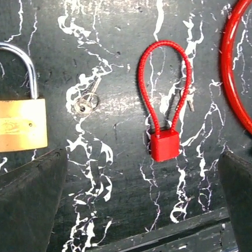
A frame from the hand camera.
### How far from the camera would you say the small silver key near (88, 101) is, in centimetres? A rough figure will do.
The camera is 28 centimetres from the small silver key near (88, 101).

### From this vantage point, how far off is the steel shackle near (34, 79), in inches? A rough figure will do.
I'd say 10 inches.

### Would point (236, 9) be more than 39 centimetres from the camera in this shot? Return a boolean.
False

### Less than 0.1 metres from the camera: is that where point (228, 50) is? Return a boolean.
False

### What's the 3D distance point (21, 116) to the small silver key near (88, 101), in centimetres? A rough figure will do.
About 7 centimetres.

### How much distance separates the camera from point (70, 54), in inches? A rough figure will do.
Roughly 10 inches from the viewpoint.

